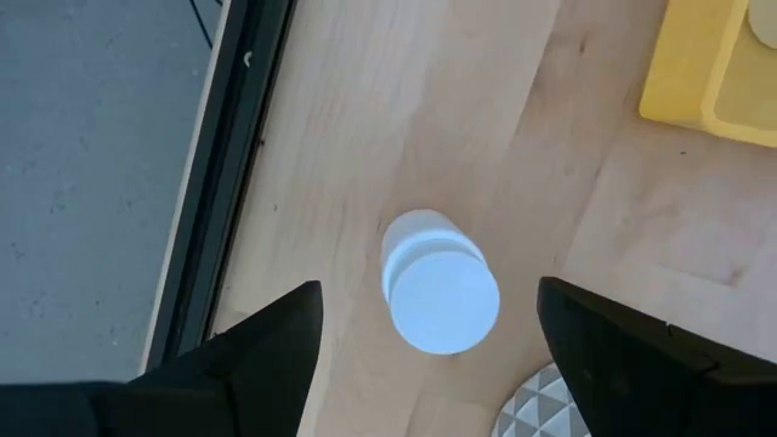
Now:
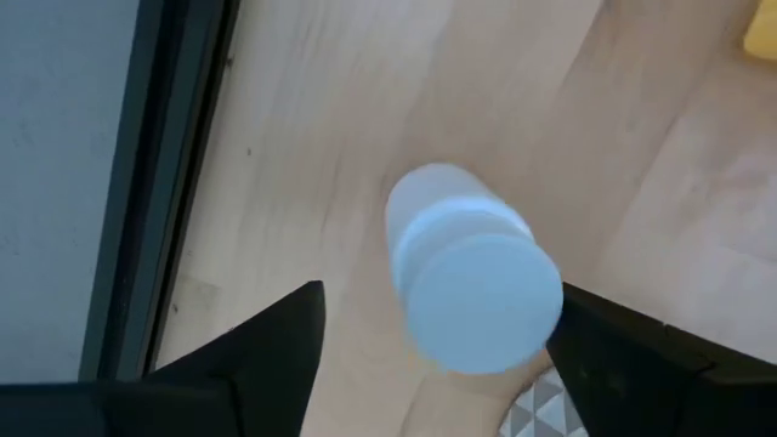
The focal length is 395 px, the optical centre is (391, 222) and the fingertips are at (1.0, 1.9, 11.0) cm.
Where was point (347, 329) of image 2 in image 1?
[355, 346]
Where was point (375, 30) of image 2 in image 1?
[369, 110]
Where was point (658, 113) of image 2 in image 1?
[586, 163]
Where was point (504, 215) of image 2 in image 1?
[466, 244]
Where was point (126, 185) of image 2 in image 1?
[188, 235]
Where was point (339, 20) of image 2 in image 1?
[342, 105]
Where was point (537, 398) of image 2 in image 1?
[517, 404]
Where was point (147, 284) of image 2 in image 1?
[198, 312]
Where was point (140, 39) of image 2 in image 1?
[203, 132]
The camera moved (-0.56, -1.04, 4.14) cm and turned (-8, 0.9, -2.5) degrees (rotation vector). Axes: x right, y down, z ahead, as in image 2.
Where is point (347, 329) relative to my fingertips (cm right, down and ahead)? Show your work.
In image 1: (355, 346)
Lens distortion: small
Corrected for the turn = (355, 346) rotated by (8, -0.9, 2.5) degrees = (346, 286)
Disparity in y = 286 - 329 = -43 px
Pixels from centre = 286 - 222 = 64 px
Depth = (focal length * move down - pixels from centre * move ahead) / disparity = (395 * (-1.04) - 64 * 4.14) / (-43) = (-410.8 - 264.96) / (-43) = -675.76 / (-43) = 15.7 cm
Right of the camera = (x - centre x) * depth / focal length = (347 - 391) * 15.7 / 395 = -1.7 cm
Down from the camera = (y - centre y) * depth / focal length = (329 - 222) * 15.7 / 395 = 4.3 cm
Offset = (right, down, depth) - fingertips = (-1.7, 4.3, 15.7) - (1.0, 1.9, 11.0) = (-2.7, 2.4, 4.7) cm
Is that point where the fingertips would close? no
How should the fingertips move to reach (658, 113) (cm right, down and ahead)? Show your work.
In image 1: (586, 163)
Lens distortion: small
Corrected for the turn = (586, 163) rotated by (8, -0.9, 2.5) degrees = (588, 115)
Disparity in x = 588 - 658 = -70 px
Pixels from centre = 588 - 391 = 197 px
Depth = (focal length * move right - pixels from centre * move ahead) / disparity = (395 * (-0.56) - 197 * 4.14) / (-70) = (-221.2 - 815.58) / (-70) = -1036.78 / (-70) = 14.8 cm
Right of the camera ~ 10.1 cm
Down from the camera ~ -4.2 cm
Offset = (right, down, depth) - fingertips = (10.1, -4.2, 14.8) - (1.0, 1.9, 11.0) = (9.1, -6.1, 3.8) cm
Is that point where the fingertips would close? no
